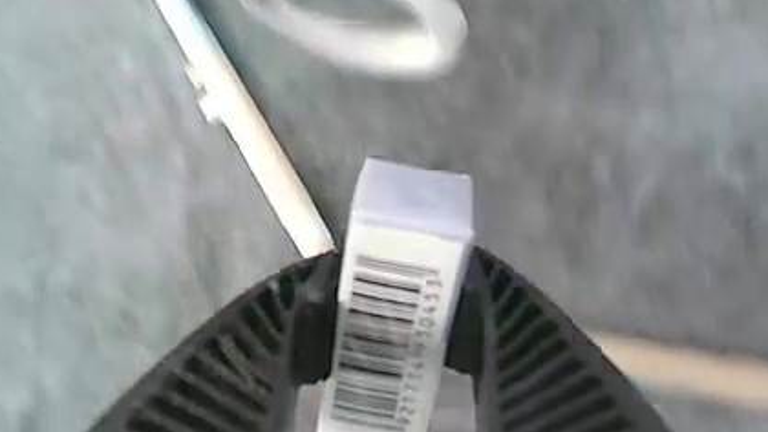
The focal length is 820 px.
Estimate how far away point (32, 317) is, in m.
0.29
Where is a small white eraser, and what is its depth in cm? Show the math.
Pixel: (384, 368)
Endpoints: (334, 349), (442, 368)
Apparent size = √((442 - 334)² + (368 - 349)²) = 110 px
Real size ≈ 1.6 cm
Distance = focal length × real size / apparent size = 820 × 1.6 / 110 = 11.9 cm
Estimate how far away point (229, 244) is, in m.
0.28
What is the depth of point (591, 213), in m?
0.25
